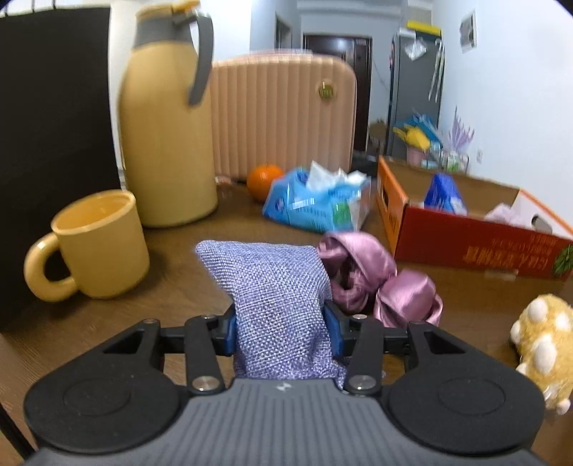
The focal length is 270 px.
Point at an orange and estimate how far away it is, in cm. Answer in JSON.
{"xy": [259, 180], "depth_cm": 40.2}
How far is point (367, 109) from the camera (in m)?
4.060
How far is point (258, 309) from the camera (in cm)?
12.3
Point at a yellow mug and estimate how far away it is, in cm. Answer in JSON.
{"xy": [98, 233], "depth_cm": 19.1}
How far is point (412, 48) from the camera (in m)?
2.080
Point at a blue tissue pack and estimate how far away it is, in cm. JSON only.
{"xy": [341, 208], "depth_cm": 32.2}
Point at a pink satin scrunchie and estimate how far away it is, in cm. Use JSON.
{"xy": [361, 269], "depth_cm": 20.1}
